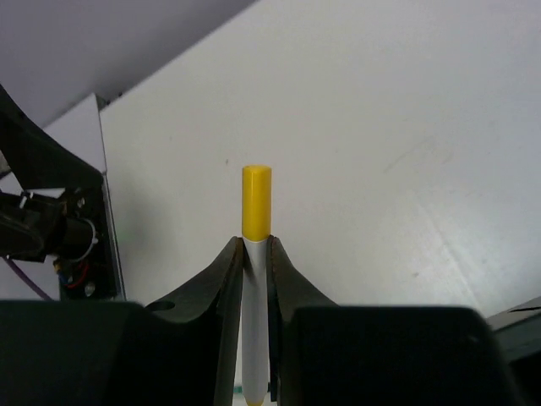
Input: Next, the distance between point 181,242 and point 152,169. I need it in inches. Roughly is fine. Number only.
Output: 6
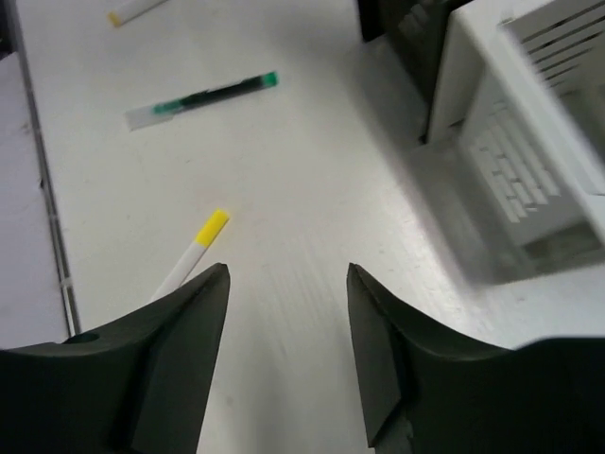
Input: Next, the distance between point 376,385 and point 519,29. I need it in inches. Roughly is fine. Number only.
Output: 6
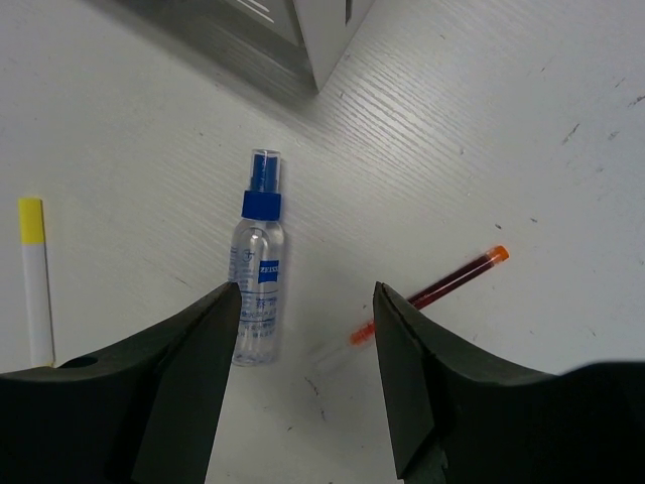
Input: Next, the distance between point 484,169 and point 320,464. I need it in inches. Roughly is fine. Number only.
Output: 9
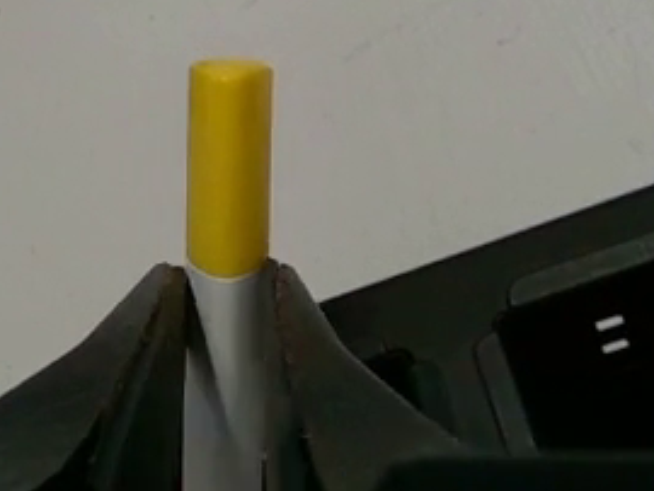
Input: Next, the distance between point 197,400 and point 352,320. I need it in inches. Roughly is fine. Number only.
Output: 2
